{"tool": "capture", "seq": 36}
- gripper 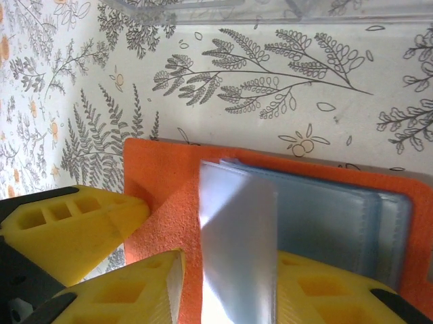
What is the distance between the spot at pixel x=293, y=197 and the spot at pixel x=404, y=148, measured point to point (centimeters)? 3.8
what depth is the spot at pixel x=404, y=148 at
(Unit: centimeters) 8.1
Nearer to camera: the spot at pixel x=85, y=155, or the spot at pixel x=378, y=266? spot at pixel x=378, y=266
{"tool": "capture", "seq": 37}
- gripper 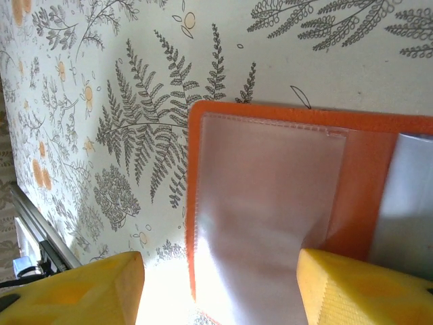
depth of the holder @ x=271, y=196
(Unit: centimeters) 10.4
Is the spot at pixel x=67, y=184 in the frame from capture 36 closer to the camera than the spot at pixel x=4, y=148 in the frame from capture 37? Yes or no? yes
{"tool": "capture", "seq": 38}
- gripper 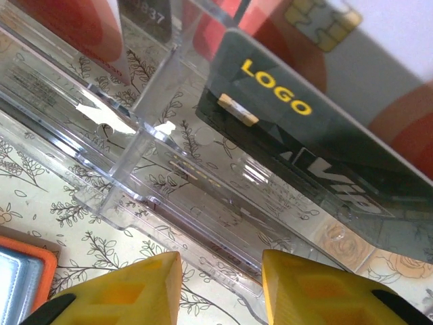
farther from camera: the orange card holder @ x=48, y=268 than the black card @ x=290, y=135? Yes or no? yes
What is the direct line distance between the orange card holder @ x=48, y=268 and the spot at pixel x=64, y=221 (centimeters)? 2.5
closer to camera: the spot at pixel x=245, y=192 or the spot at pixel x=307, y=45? spot at pixel x=307, y=45
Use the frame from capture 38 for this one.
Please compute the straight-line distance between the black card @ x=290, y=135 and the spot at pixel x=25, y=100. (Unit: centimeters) 13.9
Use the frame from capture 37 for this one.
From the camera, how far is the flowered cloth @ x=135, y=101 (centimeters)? 16.7
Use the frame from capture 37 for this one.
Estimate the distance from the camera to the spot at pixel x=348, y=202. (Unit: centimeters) 8.6
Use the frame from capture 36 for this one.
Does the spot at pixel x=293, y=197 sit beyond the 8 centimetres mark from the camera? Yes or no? yes
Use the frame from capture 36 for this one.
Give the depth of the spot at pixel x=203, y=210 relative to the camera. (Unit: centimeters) 12.2
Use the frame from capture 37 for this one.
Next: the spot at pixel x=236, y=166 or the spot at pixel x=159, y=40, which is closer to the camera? spot at pixel x=236, y=166
